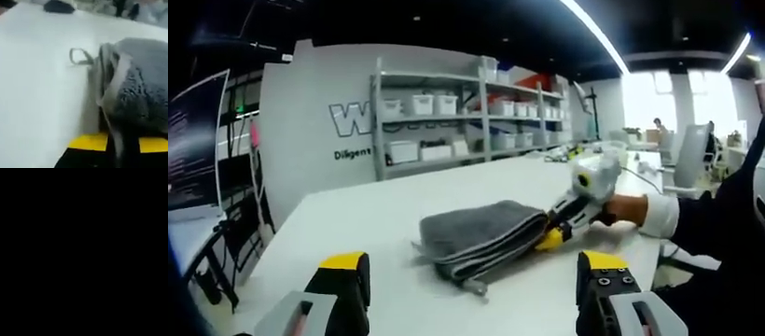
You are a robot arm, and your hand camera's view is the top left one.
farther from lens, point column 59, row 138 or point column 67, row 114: Point column 67, row 114
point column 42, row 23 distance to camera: 36.4 cm
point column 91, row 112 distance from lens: 16.7 cm
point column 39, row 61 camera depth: 22.9 cm
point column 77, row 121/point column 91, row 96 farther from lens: Point column 91, row 96
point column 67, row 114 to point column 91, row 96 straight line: 4.0 cm
